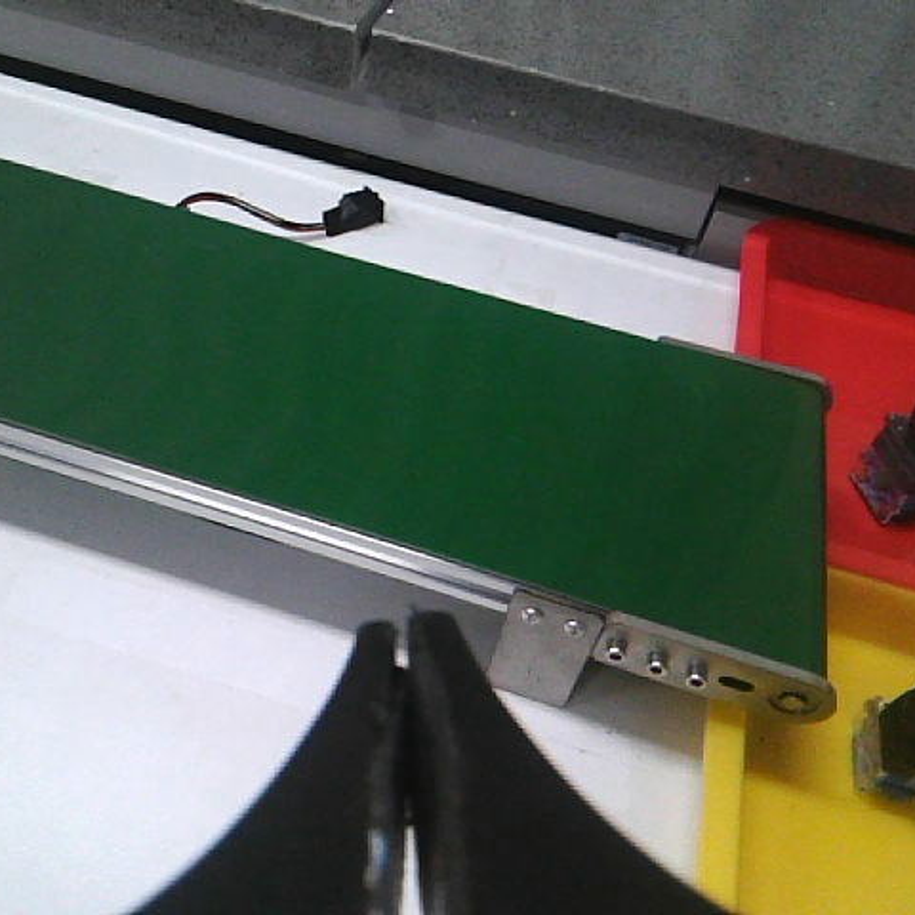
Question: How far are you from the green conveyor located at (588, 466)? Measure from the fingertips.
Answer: My estimate: 269 millimeters.

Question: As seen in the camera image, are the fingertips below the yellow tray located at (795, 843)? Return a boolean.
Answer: False.

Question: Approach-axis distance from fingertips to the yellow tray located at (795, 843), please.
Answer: 180 millimeters.

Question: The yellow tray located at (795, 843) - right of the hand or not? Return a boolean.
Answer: true

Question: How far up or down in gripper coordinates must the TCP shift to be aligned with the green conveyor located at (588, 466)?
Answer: The gripper should go 72 millimeters down.

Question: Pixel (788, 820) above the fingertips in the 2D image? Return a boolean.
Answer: False.

